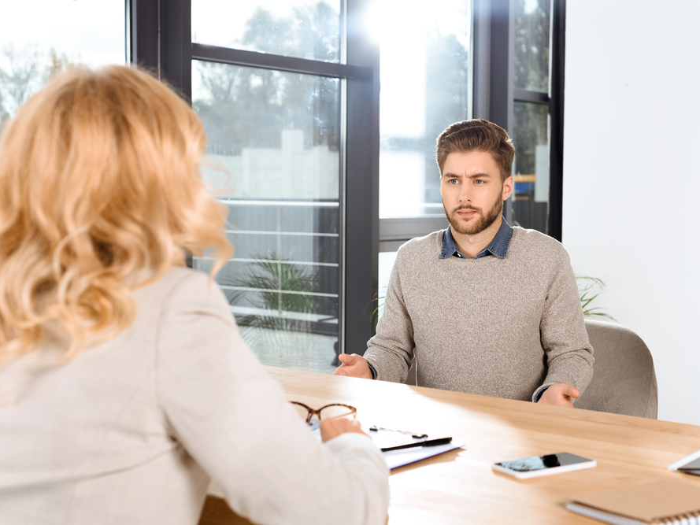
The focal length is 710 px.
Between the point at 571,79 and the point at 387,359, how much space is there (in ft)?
8.15

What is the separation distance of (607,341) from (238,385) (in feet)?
5.49

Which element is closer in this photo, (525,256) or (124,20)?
(525,256)

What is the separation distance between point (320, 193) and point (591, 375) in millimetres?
1810

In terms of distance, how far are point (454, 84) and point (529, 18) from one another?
675mm

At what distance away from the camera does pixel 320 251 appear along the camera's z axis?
3.51 meters

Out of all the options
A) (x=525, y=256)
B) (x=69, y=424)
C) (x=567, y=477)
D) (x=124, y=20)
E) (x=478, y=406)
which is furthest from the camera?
(x=124, y=20)

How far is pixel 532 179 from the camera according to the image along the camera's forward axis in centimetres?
436

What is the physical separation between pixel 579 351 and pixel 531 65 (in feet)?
8.78

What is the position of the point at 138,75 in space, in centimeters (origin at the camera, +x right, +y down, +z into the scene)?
(-25, -22, 86)

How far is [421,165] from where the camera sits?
155 inches

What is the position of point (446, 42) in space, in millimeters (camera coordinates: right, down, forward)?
(549, -1249, 4011)

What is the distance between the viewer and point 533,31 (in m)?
4.27

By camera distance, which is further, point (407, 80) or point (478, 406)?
point (407, 80)

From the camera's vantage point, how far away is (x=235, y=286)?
3285 millimetres

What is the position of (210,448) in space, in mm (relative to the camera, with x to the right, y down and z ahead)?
(-148, 197, 757)

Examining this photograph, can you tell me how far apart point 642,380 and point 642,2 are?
2465mm

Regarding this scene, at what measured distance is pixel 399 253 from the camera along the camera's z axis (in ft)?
7.98

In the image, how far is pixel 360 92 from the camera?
11.7ft

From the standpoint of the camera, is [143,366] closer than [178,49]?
Yes

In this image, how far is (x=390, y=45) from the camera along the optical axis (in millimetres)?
3750

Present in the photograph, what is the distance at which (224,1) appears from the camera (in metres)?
3.06

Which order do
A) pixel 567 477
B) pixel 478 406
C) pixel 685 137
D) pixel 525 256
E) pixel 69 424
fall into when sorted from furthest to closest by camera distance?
pixel 685 137 > pixel 525 256 > pixel 478 406 > pixel 567 477 > pixel 69 424
